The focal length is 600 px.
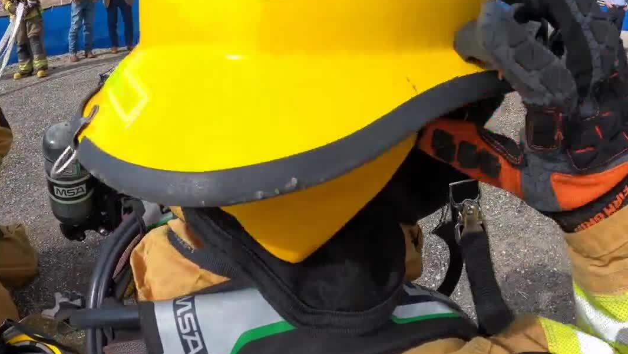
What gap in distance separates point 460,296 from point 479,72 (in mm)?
2330

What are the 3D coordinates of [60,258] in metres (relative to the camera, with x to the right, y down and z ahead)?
(-1.71, 0.55, 4.08)

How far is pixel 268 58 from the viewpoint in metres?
1.05

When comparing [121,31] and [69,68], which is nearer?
[69,68]

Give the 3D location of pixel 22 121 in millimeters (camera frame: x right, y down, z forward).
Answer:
(-3128, -599, 6465)

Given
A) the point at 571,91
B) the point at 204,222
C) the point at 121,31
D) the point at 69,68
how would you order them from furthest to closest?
the point at 121,31 > the point at 69,68 > the point at 204,222 > the point at 571,91

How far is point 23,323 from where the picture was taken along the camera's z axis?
3272 mm

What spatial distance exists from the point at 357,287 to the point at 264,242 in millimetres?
188

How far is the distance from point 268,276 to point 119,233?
0.69 m

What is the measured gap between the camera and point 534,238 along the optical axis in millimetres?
3786

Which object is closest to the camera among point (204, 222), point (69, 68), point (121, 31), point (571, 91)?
point (571, 91)

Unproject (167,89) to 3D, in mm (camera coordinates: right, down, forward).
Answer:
(-263, -156, 1076)

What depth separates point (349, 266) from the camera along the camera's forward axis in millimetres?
1084

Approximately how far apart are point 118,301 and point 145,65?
587 millimetres

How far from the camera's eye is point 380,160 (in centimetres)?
109

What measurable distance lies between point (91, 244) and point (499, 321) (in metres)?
3.49

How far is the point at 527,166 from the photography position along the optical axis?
3.67ft

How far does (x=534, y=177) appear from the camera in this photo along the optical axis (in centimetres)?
111

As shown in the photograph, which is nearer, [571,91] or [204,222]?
[571,91]

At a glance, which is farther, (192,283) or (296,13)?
(192,283)

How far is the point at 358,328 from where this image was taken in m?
1.07

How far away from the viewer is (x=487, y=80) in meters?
1.10

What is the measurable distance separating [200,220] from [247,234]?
94 mm
